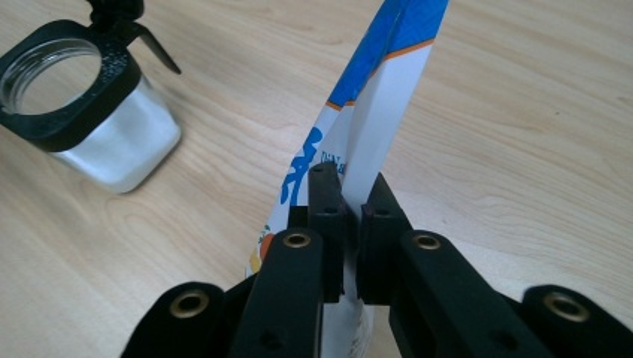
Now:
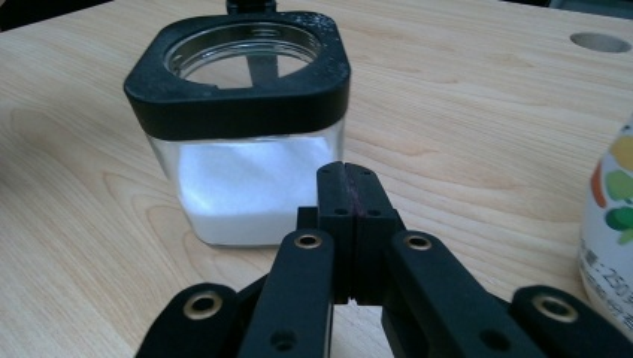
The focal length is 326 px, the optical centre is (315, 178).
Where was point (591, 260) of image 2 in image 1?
hidden
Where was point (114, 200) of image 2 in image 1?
[56, 175]
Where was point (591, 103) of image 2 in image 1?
[446, 68]
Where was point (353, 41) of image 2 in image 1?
out of view
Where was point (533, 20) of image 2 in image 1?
out of view
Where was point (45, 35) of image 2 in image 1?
out of view
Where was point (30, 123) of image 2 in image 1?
out of view
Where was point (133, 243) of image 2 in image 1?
[73, 209]
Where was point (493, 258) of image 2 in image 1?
hidden
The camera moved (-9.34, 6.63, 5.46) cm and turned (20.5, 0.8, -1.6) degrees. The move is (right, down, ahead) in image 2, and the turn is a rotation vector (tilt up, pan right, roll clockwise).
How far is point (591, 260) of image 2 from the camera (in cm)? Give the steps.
Match in image 1: hidden, so can't triangulate
Depth by eye ≈ 11.9 cm
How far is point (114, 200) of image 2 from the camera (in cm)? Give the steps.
Match in image 1: (56, 175)
Lens distortion: small
Corrected for the turn = (56, 175) rotated by (-20.5, -0.8, 1.6) degrees = (31, 289)
Parallax in y = 289 - 200 = 89 px
Pixels from centre = 289 - 178 = 111 px
Depth = (focal length * move down - pixels from centre * move ahead) / parallax = (326 * 6.63 - 111 * 5.46) / 89 = (2161.38 - 606.06) / 89 = 1555.32 / 89 = 17.5 cm
